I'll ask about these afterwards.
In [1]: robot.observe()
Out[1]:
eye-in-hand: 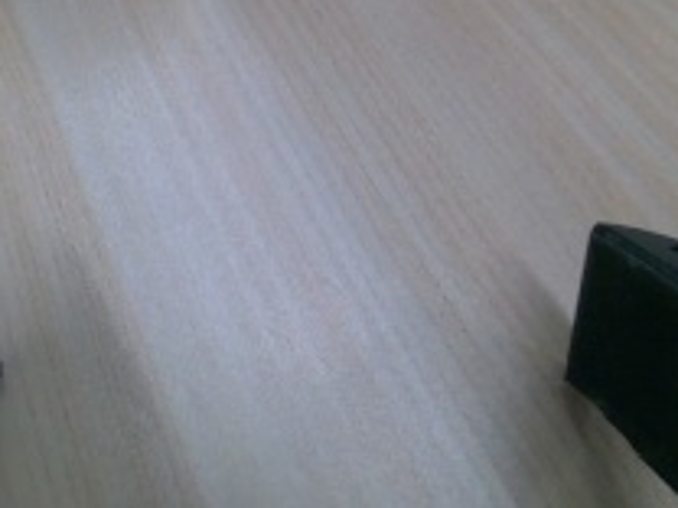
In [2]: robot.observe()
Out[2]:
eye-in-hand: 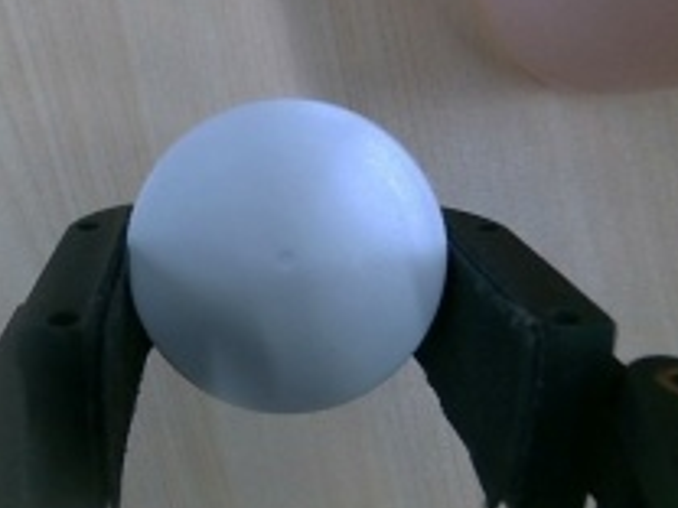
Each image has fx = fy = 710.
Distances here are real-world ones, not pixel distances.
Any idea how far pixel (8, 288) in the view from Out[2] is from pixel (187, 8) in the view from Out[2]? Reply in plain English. A straight line from pixel (8, 288) in the view from Out[2] to pixel (187, 8) in the view from Out[2] would be 69 millimeters long.
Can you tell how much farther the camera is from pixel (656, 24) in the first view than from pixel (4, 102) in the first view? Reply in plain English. Compared with pixel (4, 102) in the first view, pixel (656, 24) in the first view is farther from the lens by 26 millimeters.
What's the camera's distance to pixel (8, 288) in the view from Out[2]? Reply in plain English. The photo places pixel (8, 288) in the view from Out[2] at a depth of 141 millimeters.
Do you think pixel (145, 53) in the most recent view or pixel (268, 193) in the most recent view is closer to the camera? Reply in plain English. Comparing pixel (145, 53) in the most recent view with pixel (268, 193) in the most recent view, the nearer to the camera is pixel (268, 193) in the most recent view.
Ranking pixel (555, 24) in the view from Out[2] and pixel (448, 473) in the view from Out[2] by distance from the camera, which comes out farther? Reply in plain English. Of pixel (555, 24) in the view from Out[2] and pixel (448, 473) in the view from Out[2], the one sitting further away is pixel (448, 473) in the view from Out[2].
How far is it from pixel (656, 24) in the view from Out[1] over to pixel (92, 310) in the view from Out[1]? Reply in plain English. Measured in 3D, the distance from pixel (656, 24) in the view from Out[1] to pixel (92, 310) in the view from Out[1] is 116 millimeters.
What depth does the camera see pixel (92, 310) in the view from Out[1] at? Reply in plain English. The distance from the camera to pixel (92, 310) in the view from Out[1] is 103 millimeters.
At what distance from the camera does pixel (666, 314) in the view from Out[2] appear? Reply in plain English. The distance from the camera to pixel (666, 314) in the view from Out[2] is 155 millimeters.
